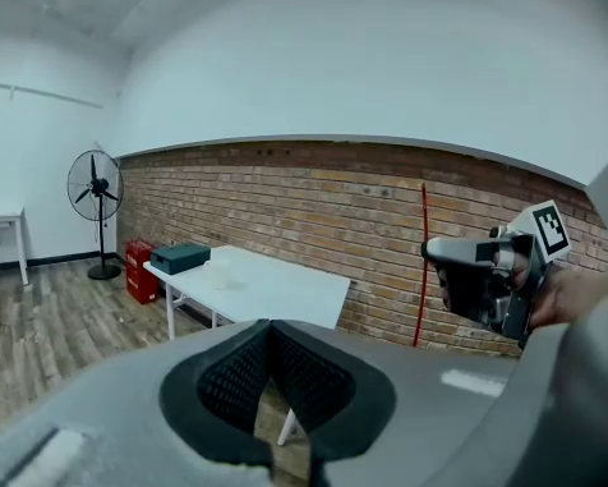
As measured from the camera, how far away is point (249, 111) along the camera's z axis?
35.94 inches

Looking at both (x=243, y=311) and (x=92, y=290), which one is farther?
(x=92, y=290)

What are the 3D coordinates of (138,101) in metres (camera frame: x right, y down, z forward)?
(-1.711, -1.539, 1.271)

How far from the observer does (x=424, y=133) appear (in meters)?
0.70

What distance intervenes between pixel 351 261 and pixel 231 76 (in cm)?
134.0

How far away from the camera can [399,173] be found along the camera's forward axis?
0.87m

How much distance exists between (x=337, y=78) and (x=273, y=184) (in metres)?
0.66

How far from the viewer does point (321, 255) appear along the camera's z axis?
104.1cm

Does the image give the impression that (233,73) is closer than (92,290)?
Yes

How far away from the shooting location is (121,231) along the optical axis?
184.5 cm

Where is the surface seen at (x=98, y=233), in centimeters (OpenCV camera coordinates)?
(-282.5, -9.3, 177.0)

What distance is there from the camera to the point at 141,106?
1258 millimetres

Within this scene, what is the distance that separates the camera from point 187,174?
1.30m

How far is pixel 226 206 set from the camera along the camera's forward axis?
120.2 cm

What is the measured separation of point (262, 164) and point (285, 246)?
51.3 centimetres

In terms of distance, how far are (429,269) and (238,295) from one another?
2.850ft

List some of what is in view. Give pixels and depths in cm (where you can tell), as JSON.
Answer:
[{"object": "cup", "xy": [219, 275], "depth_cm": 63.1}, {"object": "stick", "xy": [424, 278]}]

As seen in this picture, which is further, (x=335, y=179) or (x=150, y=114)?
(x=150, y=114)
